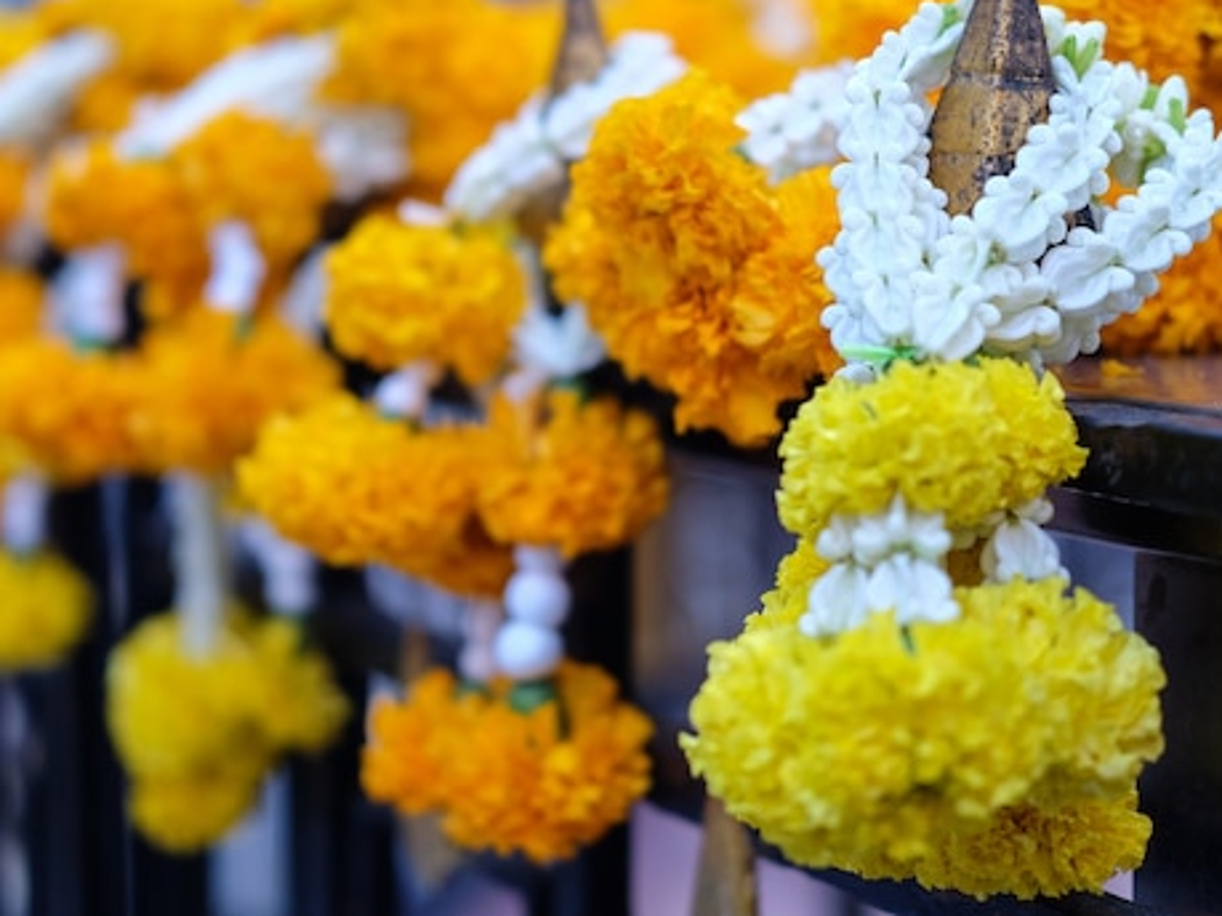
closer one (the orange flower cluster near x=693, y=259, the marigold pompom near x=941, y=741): The marigold pompom.
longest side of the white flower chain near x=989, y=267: 4.8 inches.
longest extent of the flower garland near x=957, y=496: 6.1 inches.
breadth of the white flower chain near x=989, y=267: 3.1 inches.
